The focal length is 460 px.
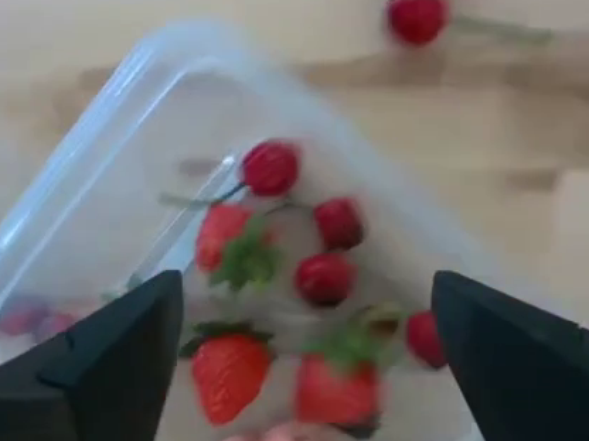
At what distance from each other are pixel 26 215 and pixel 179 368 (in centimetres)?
11.9

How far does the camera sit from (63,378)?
2.27 inches

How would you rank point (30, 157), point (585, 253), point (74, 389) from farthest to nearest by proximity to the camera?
point (30, 157) > point (585, 253) > point (74, 389)

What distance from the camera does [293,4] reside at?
20.8cm

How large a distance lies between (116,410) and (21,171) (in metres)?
0.227

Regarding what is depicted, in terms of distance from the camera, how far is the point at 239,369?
0.679 feet

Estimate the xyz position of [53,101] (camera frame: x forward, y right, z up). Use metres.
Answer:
(0.244, -0.132, 0.065)

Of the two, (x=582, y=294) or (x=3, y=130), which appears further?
(x=3, y=130)

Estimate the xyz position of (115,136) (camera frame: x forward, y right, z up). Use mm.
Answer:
(230, -91, 43)

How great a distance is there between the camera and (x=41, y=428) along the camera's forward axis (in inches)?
1.95

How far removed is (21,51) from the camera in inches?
9.83

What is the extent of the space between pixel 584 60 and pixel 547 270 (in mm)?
84

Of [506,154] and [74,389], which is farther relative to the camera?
[506,154]

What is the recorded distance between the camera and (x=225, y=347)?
211 mm

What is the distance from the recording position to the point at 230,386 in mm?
205

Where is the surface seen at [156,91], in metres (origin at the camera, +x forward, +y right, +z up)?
(0.224, -0.068, 0.064)

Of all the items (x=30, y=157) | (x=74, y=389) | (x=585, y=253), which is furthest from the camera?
(x=30, y=157)

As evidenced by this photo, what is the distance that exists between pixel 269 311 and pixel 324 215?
5.3 cm

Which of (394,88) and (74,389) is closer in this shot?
(74,389)

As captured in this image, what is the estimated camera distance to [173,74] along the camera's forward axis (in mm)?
222

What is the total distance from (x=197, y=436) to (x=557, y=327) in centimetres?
19.5

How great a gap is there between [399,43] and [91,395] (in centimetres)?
18.4

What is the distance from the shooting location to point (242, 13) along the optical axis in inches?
8.41
